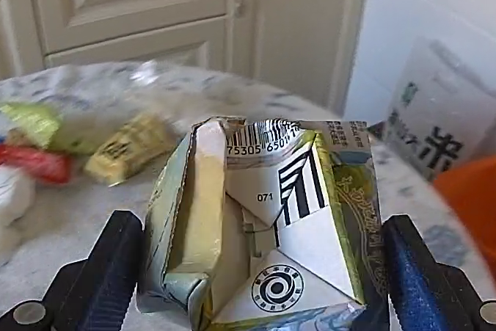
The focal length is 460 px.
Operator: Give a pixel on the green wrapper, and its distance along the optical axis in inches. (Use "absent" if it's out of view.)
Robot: (35,122), 12.6 inches
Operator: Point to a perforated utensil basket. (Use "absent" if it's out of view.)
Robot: absent
